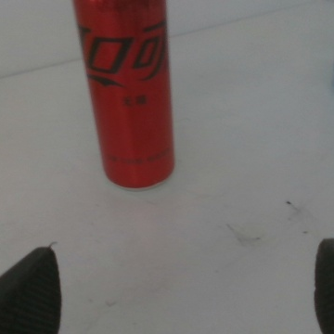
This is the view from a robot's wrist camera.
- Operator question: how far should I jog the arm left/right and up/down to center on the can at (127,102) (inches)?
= 1.3 left, 0.4 up
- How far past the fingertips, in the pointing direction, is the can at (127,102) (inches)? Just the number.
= 6.7
